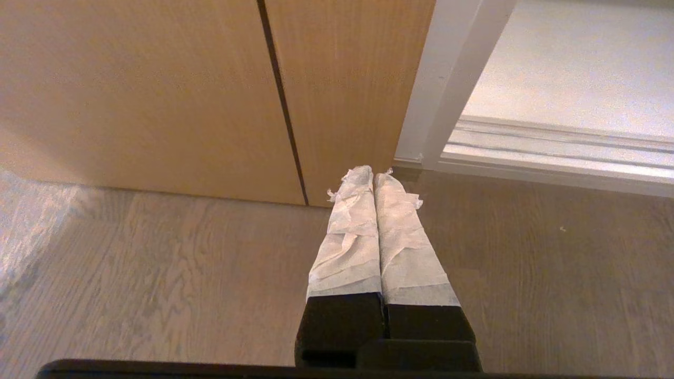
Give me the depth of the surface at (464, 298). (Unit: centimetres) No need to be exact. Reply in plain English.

In camera coordinates, the surface at (464, 298) has a depth of 70 centimetres.

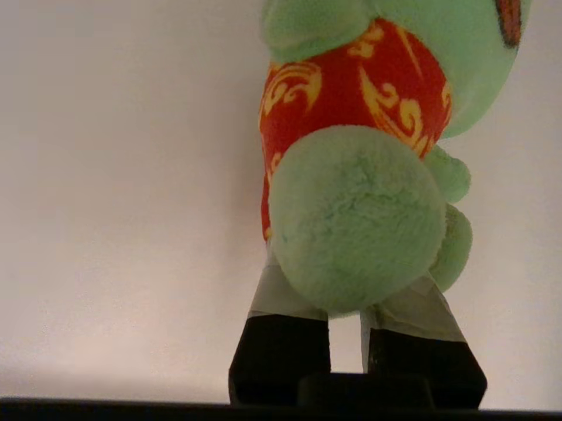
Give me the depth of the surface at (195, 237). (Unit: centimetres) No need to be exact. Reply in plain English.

In camera coordinates, the surface at (195, 237) has a depth of 20 centimetres.

